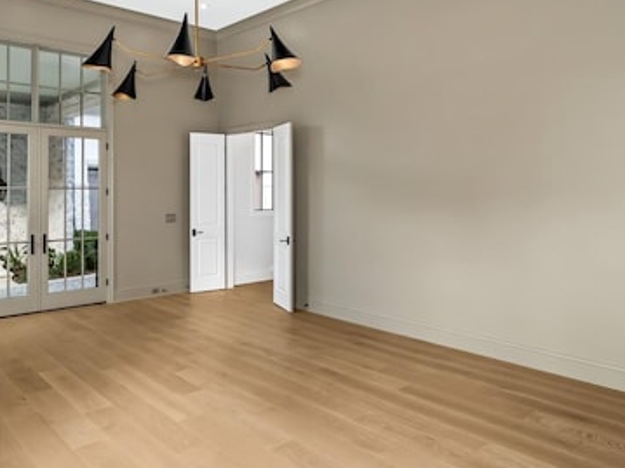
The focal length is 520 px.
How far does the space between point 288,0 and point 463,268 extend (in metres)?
3.70

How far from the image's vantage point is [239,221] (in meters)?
7.92

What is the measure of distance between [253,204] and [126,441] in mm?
5437

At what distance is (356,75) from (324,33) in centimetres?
70

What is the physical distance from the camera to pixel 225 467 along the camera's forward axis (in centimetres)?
279

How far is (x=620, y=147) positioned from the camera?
4088 millimetres

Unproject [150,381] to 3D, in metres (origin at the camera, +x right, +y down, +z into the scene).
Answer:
(-1.23, 1.10, 3.86)

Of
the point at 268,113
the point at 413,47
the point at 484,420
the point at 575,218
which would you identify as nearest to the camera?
the point at 484,420

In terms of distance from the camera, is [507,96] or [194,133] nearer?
[507,96]

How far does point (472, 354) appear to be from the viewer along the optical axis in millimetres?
4932

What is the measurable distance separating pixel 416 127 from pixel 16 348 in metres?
4.27

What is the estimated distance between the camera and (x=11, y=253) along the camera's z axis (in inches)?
211

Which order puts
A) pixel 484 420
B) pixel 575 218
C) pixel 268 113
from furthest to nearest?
pixel 268 113, pixel 575 218, pixel 484 420

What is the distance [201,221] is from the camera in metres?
6.96

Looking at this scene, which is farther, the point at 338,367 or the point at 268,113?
the point at 268,113

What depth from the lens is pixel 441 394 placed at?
3.98 metres

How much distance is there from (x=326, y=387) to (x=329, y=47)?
3719 millimetres

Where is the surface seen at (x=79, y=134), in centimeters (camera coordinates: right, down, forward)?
(-283, -120, 583)

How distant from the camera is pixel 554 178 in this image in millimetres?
4408

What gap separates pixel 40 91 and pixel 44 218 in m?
1.49

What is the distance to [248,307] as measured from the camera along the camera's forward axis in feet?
20.9

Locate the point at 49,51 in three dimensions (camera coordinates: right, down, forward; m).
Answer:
(-3.10, -2.15, 5.54)

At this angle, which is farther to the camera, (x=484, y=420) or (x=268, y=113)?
(x=268, y=113)
